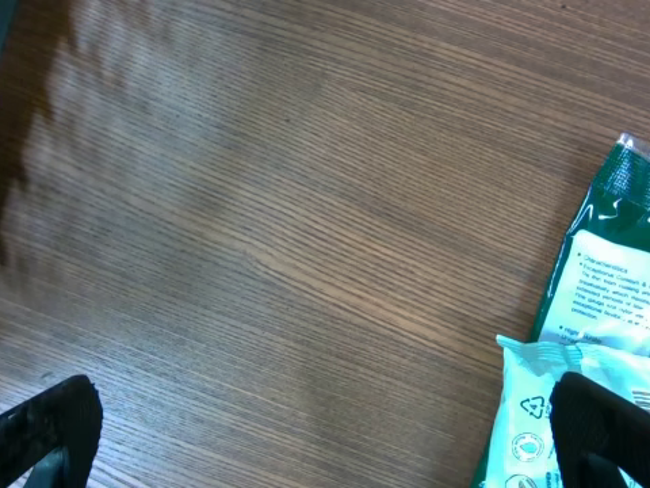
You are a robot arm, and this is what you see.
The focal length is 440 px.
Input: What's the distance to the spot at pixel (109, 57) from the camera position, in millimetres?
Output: It's roughly 218 mm from the lens.
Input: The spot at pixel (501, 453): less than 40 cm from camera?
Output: yes
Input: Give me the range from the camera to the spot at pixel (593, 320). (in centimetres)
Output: Maybe 19.9 cm.
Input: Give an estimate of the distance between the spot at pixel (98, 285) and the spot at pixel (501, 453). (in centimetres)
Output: It comes to 20.3 cm.
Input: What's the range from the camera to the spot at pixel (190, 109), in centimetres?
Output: It's about 21.6 cm away.
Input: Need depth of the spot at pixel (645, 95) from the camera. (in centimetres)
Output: Somewhere near 20.5 cm.
